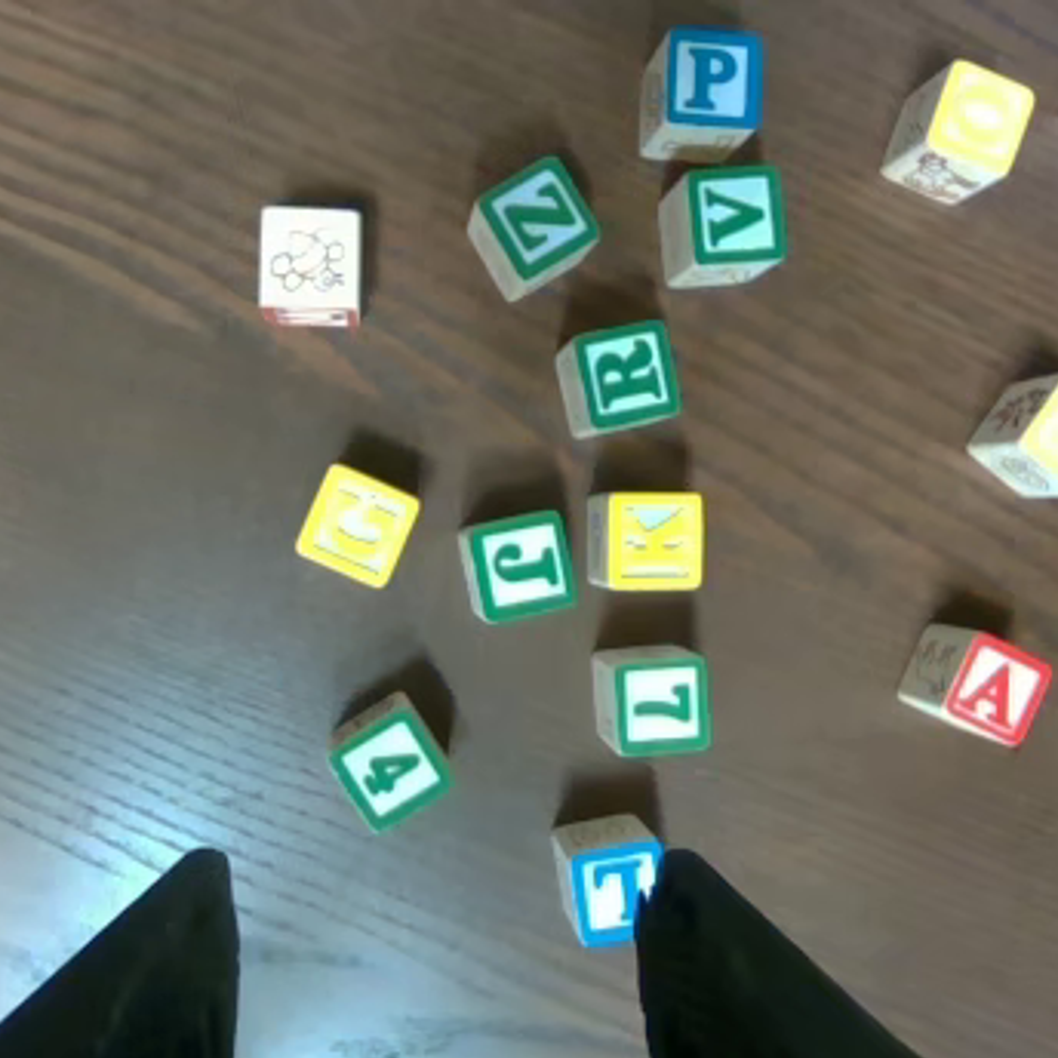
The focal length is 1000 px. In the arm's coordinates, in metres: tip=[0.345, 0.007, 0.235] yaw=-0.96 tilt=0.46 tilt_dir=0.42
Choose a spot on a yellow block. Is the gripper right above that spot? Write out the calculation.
Yellow block: pixel (352, 533)
Spot straight below the gripper: (362, 652)
Offset right in the picture ≈ -0.004 m
Offset up in the picture ≈ 0.039 m
Picture right, in the arm's axes = (cos(yaw), sin(yaw)) = (cos(-0.96), sin(-0.96)) = (0.574, -0.819)
Picture up, in the arm's axes = (-sin(yaw), cos(yaw)) = (0.819, 0.574)
Move = offset right * picture right + offset up * picture up = -0.004 * (0.574, -0.819) + 0.039 * (0.819, 0.574) = (0.030, 0.026) m
New position = tip + move = (0.345, 0.007) + (0.030, 0.026) = (0.375, 0.033) m
Distance to move = sqrt(0.030^2 + 0.026^2) = 0.040 m
Lined up (within 0.02 m)? 0.040 >= 0.02, so no
